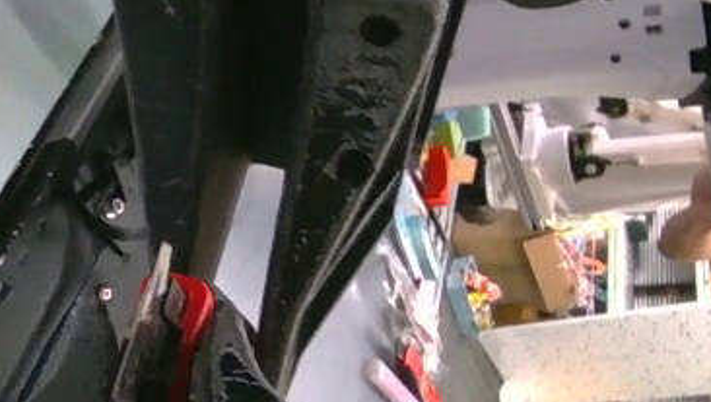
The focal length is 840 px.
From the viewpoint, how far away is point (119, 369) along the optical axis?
10.7 centimetres

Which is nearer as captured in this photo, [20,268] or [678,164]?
[20,268]

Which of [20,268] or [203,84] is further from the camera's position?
[20,268]

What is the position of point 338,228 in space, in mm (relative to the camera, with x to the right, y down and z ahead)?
(-4, 6, 183)

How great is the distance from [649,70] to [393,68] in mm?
362

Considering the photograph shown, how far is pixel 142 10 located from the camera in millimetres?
164

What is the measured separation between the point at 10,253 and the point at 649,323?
406.1cm

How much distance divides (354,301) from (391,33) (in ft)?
2.345

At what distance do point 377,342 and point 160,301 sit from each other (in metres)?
0.790

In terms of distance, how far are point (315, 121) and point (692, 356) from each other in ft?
14.315

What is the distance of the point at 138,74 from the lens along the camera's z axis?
0.572 feet

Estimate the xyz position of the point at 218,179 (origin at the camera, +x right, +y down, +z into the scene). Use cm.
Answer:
(-3.2, -0.5, 19.4)

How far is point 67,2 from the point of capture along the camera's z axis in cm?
52.0

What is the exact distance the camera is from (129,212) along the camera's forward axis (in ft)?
1.731

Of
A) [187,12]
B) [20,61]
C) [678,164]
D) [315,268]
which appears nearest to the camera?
[187,12]

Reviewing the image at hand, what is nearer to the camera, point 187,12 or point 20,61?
point 187,12

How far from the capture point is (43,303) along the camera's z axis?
460 mm

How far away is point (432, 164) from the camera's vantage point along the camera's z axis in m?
1.110

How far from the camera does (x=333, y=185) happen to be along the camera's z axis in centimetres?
17.9

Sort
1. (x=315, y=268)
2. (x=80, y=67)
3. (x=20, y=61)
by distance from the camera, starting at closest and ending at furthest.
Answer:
(x=315, y=268)
(x=20, y=61)
(x=80, y=67)

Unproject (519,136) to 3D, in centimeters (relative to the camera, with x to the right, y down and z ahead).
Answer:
(27.0, -10.9, 152.0)

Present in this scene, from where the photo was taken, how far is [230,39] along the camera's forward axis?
0.176m

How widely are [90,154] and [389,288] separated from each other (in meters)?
0.491
